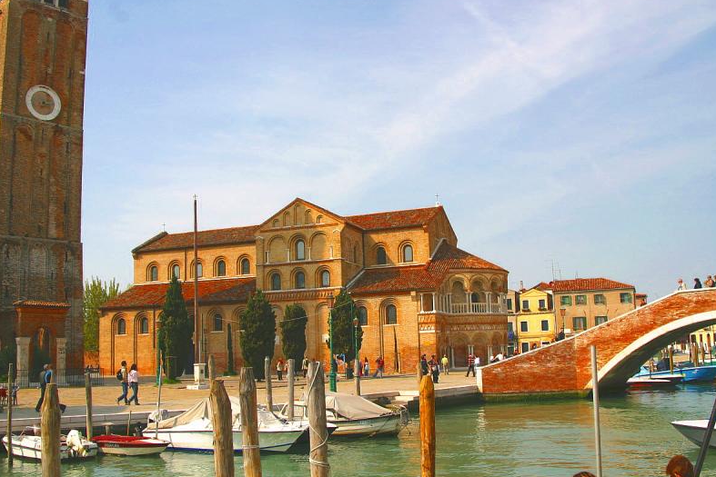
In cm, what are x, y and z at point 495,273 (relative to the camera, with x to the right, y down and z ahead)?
(749, 194, 4170)

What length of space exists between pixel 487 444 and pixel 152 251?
36.4 m

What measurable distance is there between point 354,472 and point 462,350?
26.4m

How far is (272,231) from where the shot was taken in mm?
45323

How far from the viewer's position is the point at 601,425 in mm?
21883

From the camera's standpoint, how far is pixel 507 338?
4115 centimetres

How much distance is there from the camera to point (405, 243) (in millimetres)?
45141

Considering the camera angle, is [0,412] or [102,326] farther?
[102,326]

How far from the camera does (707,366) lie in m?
41.2

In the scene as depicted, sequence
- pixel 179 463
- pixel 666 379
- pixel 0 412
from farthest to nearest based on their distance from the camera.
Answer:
1. pixel 666 379
2. pixel 0 412
3. pixel 179 463

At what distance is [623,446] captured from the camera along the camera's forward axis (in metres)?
18.0

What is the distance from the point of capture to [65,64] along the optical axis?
4051 centimetres

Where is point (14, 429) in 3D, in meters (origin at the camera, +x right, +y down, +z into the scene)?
(-8.23, 4.57, 18.66)

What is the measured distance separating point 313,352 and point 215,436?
3519 centimetres

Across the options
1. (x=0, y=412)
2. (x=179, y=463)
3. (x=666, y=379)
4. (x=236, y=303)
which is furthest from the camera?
(x=236, y=303)

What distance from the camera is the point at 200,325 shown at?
43585 millimetres

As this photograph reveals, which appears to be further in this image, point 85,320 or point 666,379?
point 85,320

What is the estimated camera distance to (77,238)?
3977 cm

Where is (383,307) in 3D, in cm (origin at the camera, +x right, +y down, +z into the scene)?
(138, 372, 4135)

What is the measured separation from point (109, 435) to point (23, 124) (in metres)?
24.9

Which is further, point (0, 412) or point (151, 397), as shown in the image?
point (151, 397)

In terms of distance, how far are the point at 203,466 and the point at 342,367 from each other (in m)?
23.2

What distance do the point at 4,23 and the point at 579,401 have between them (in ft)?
107
